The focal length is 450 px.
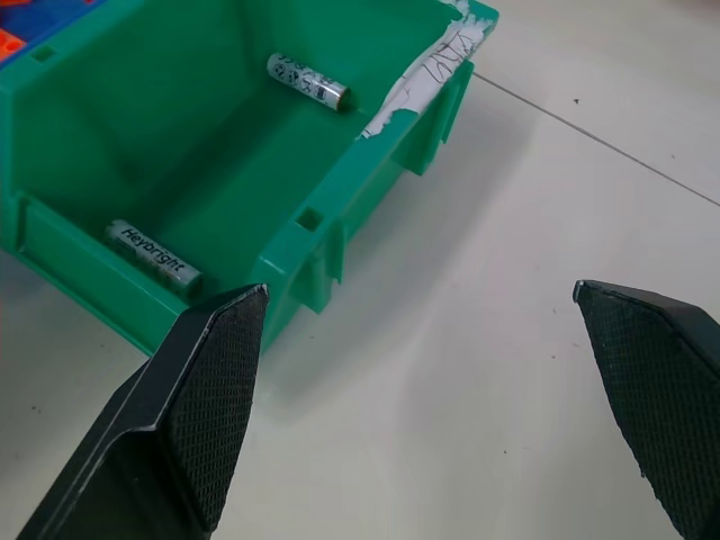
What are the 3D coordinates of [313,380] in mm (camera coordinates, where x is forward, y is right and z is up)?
(192, -18, -48)

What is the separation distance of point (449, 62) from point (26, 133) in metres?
0.165

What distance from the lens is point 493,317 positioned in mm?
214

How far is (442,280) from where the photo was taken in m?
0.221

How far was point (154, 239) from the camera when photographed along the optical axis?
0.213m

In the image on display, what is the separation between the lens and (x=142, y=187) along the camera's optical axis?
0.222 meters

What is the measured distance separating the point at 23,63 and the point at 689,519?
21.6 cm

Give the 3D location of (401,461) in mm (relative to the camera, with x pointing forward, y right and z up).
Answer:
(181, 19, -79)

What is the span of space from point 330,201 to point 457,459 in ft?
0.388

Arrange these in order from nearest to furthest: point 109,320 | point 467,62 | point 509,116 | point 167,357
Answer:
point 167,357, point 109,320, point 467,62, point 509,116

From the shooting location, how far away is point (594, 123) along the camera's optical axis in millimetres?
283

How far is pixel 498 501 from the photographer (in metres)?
0.175

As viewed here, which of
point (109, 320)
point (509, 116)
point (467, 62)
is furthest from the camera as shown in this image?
point (509, 116)

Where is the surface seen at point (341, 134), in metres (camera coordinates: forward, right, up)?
(0.257, -0.007, 0.078)

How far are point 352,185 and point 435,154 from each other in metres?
0.096

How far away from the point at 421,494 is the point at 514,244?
132 mm

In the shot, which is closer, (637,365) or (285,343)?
(637,365)

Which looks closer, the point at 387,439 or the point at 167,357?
the point at 167,357

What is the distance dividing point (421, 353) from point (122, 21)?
0.603 ft

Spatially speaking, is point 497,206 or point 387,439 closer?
point 387,439

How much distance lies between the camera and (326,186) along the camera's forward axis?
15.0 cm

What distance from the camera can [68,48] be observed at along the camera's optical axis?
0.159m

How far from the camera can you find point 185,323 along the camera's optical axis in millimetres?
75
